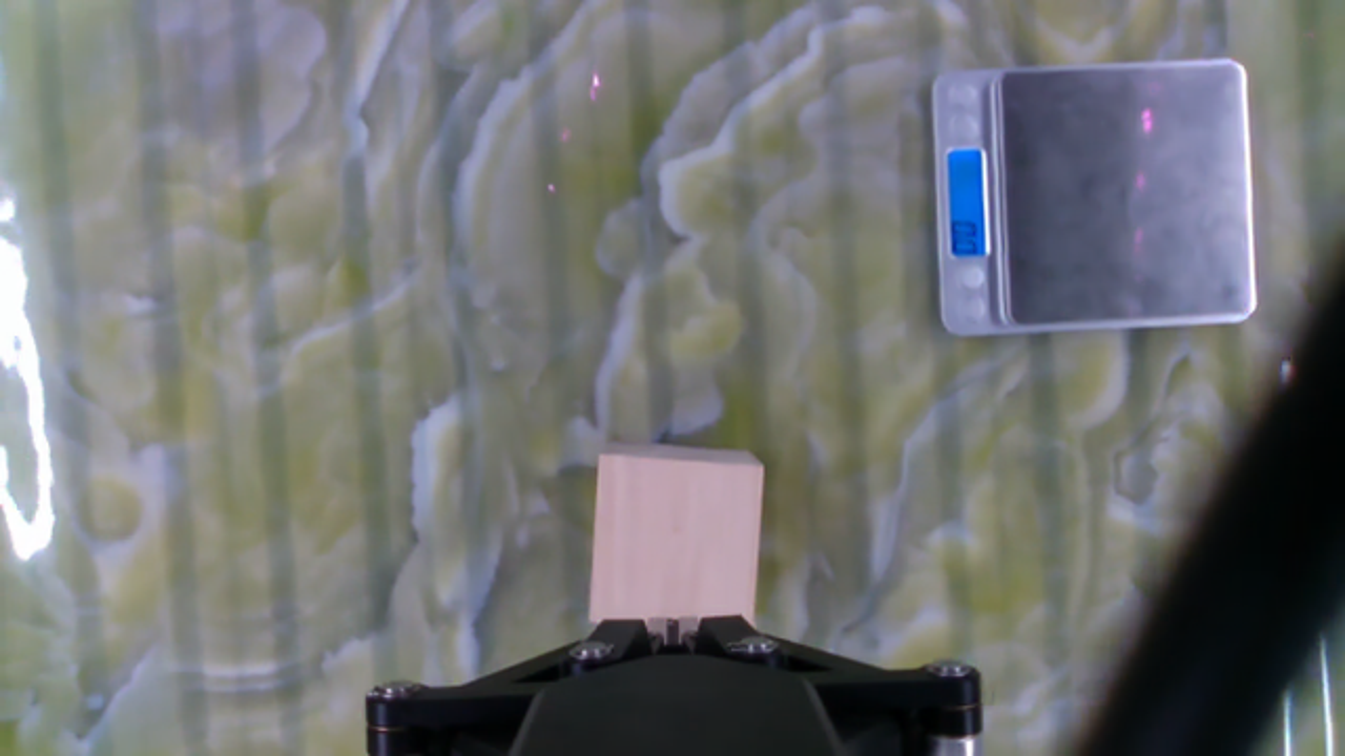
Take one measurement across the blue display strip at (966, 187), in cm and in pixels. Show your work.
True size ≈ 4.2 cm
Endpoints: (966, 150), (966, 255)
Apparent size = 255 − 150 = 105 px
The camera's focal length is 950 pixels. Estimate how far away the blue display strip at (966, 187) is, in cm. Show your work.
Depth = focal length × true size ÷ apparent size = 950 × 4.2 ÷ 105 = 38.0 cm
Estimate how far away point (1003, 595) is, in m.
0.400
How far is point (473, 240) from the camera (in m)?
0.392
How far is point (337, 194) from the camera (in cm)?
39.1
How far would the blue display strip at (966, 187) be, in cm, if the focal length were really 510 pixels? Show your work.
Depth = focal length × true size ÷ apparent size = 510 × 4.2 ÷ 105 = 20.4 cm
